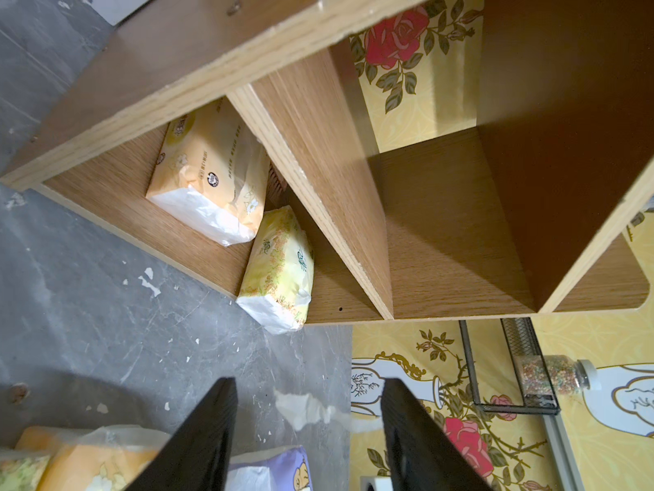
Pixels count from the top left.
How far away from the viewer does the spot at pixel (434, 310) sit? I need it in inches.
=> 12.9 inches
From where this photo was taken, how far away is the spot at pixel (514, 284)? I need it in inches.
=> 12.3 inches
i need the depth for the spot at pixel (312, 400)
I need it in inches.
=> 19.1 inches
